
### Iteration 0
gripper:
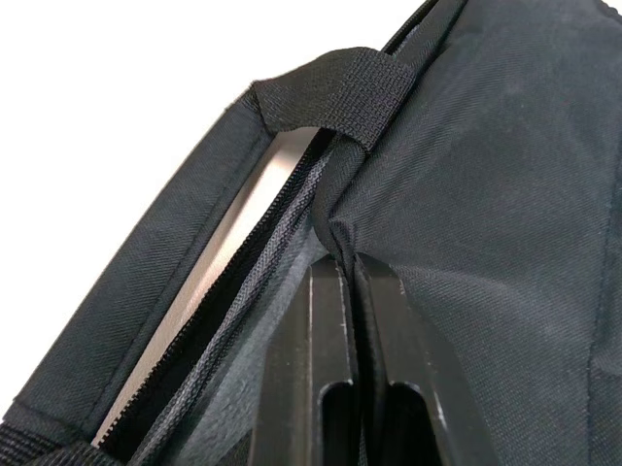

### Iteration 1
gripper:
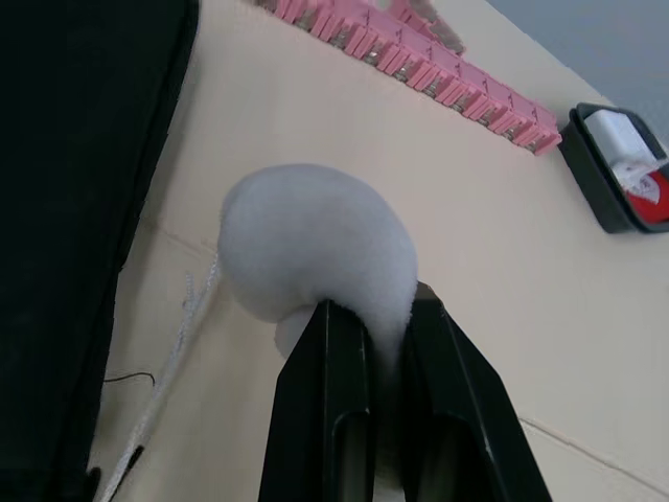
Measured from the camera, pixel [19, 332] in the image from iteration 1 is 11.0 centimetres away.
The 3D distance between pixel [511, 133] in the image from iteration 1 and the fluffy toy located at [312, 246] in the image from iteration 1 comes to 29.3 centimetres.
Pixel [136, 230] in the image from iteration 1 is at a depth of 14.9 centimetres.
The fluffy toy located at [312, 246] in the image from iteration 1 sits 7.7 centimetres from the camera.
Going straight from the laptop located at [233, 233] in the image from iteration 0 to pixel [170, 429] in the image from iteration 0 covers 4.8 centimetres.
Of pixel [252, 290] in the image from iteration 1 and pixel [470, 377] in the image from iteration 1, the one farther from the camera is pixel [252, 290] in the image from iteration 1.
